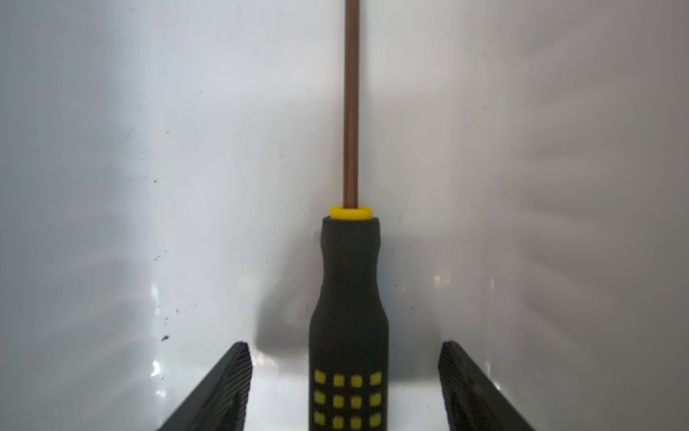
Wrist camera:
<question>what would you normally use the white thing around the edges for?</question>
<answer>holding or storing things</answer>
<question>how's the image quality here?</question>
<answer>it's a bit soft and blurry, with dim, greyish lighting.</answer>
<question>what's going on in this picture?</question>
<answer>a tool with a black and yellow handle and a thin brownish shaft lies in a white container, with two dark gripper fingertips at the bottom edge.</answer>
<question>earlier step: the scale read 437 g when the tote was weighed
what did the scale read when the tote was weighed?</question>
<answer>the scale read 437 g.</answer>
<question>In this image, which is closer: point (235, 324) or the dotted handle near (349, 284)?</question>
<answer>dotted handle near (349, 284)</answer>
